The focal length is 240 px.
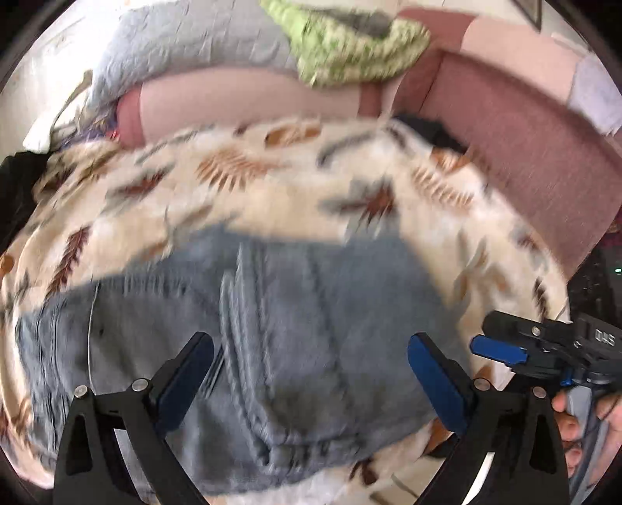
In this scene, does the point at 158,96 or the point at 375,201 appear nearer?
the point at 375,201

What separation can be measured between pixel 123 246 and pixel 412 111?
915mm

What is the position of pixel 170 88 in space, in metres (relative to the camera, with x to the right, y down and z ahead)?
(-0.365, -0.468, 0.408)

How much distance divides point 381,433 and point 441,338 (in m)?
0.098

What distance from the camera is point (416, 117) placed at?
0.567 m

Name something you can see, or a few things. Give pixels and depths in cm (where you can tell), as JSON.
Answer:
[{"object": "folded grey-blue denim pants", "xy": [295, 350], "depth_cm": 17.3}, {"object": "blue jeans", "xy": [273, 342], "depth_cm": 17.4}, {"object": "pink sofa", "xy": [517, 128]}, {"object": "leaf-patterned blanket", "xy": [240, 186], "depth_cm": 32.7}]

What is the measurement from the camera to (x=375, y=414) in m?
0.149

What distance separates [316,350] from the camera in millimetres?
175

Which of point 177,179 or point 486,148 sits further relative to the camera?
point 486,148

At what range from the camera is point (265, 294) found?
0.192 metres

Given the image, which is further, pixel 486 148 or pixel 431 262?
pixel 486 148

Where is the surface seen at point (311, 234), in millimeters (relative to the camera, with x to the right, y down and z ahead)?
(2, -40, 280)

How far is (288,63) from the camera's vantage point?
0.448 m

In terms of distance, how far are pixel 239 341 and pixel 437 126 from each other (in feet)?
2.369

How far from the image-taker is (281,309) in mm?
189

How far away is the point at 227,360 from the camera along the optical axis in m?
0.166

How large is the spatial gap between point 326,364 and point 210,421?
0.337 feet

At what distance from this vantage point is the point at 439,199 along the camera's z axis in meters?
0.362
